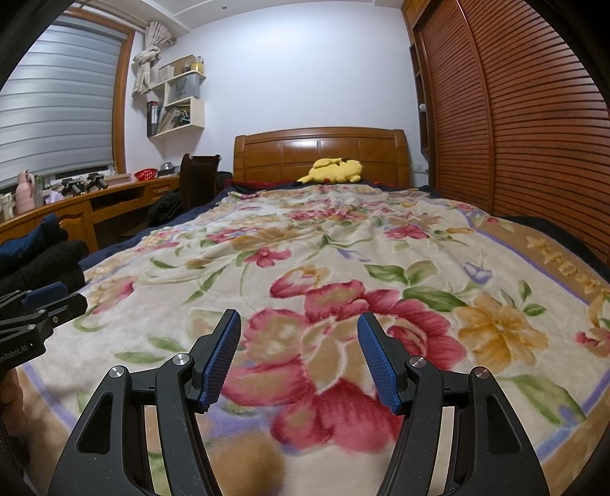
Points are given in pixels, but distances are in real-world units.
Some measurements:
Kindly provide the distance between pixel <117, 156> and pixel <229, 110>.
around 3.6 ft
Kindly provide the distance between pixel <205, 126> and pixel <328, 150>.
around 4.0 ft
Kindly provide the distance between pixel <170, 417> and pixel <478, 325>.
around 1.1 ft
